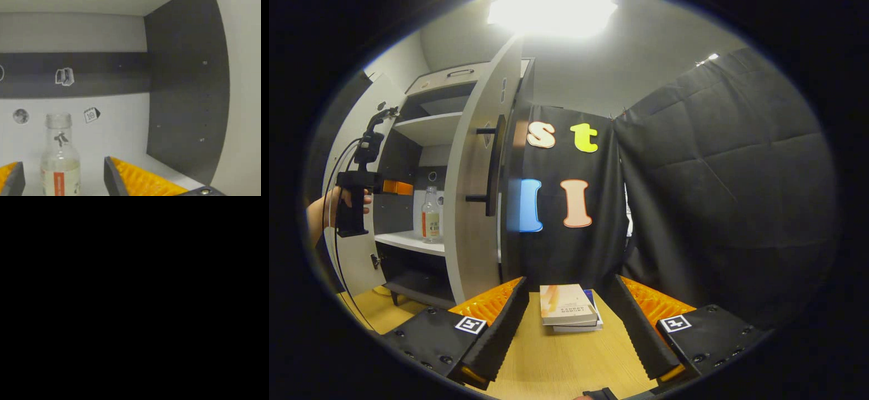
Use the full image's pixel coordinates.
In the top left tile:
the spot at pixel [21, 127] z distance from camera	44.2 centimetres
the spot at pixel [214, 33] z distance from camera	32.2 centimetres
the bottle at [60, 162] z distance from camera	27.4 centimetres
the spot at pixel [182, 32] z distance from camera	40.7 centimetres
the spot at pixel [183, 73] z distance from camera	42.6 centimetres
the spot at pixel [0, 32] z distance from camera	38.2 centimetres
